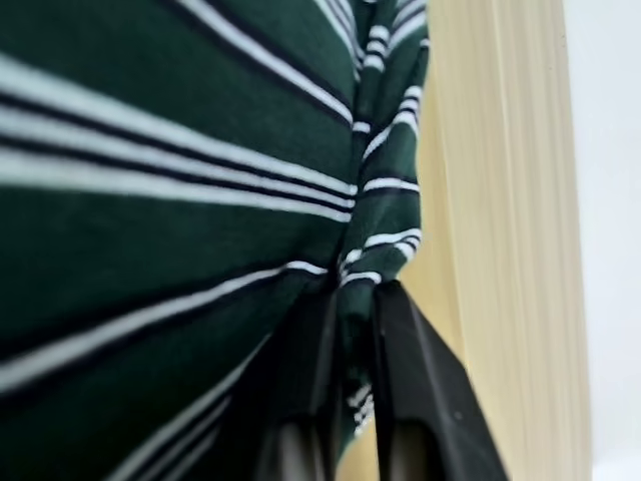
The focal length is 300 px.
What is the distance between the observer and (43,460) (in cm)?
5.0

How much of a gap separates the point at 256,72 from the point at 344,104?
3.3cm

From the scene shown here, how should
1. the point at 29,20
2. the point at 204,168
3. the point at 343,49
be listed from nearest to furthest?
the point at 29,20 → the point at 204,168 → the point at 343,49

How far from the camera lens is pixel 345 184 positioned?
0.097m

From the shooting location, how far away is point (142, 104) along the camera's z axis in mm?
58

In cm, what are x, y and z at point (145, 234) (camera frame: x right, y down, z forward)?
(-3.7, -0.4, 6.1)

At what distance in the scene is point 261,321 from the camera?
0.257 ft

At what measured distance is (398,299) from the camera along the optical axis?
0.243 ft

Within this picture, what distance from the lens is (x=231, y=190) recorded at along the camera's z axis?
0.230ft

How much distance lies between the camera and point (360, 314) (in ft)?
0.258

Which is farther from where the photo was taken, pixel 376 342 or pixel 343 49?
pixel 343 49

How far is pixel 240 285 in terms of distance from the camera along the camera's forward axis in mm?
73

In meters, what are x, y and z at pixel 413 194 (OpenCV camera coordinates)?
(0.029, -0.021, 0.103)

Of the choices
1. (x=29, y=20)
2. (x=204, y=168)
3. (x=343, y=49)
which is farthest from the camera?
(x=343, y=49)

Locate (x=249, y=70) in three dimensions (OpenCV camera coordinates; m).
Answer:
(-0.018, -0.043, 0.071)

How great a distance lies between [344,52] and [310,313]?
0.079m

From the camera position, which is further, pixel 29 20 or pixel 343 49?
pixel 343 49

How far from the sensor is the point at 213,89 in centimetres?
6.7

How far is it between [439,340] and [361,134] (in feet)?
0.229

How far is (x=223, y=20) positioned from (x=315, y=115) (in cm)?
3.0

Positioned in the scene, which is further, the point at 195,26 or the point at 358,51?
the point at 358,51

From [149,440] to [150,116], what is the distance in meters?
0.066

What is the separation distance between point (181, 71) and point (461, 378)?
8.4 cm
